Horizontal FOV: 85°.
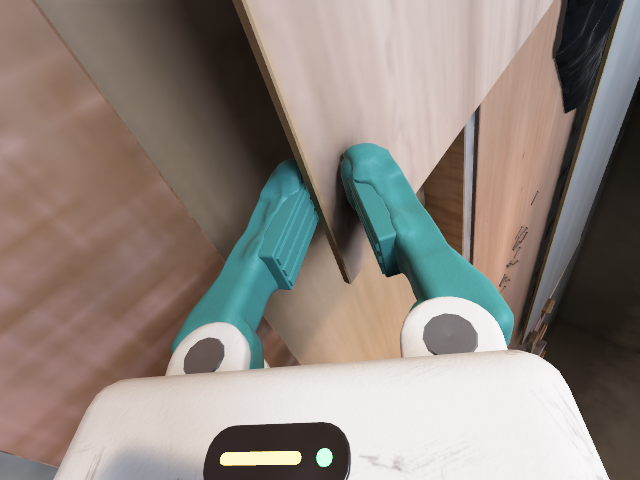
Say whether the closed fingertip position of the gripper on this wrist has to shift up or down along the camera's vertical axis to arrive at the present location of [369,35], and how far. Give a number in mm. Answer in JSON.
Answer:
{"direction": "up", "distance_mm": 40}

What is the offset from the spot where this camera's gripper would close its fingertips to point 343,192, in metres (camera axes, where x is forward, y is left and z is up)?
(-0.002, -0.003, -0.005)

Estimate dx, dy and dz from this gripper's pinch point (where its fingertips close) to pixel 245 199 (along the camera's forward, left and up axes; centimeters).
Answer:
(5.6, 4.2, -0.1)

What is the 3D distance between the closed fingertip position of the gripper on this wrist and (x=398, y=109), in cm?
3.8

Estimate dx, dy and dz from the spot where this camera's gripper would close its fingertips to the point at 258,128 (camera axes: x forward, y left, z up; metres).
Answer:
(0.047, 0.034, 0.032)

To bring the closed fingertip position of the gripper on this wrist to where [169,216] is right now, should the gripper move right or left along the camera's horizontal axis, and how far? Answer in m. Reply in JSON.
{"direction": "left", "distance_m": 0.052}

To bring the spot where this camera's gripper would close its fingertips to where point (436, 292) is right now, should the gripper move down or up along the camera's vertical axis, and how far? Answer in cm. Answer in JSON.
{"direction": "down", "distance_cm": 3.2}

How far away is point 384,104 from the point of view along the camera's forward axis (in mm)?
123

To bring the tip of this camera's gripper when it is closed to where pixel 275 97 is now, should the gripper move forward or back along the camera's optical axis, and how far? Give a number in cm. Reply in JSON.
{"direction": "back", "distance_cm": 3.4}

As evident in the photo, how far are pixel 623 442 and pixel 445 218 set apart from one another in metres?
3.23

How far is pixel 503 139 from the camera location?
11.63 inches

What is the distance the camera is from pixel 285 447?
4.4cm

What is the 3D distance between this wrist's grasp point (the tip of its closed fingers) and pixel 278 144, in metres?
0.07

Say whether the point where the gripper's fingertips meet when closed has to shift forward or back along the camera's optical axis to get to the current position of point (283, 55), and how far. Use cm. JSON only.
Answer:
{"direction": "back", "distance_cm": 3.8}

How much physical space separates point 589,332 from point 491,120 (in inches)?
140.44

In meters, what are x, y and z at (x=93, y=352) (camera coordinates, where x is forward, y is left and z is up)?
(0.108, 0.070, -0.035)

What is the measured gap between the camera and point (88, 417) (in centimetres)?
5.5

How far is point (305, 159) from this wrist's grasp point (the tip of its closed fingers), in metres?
0.02

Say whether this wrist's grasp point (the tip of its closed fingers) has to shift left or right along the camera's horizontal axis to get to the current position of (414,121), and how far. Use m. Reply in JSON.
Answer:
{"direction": "right", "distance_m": 0.034}

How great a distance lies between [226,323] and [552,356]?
3581 mm
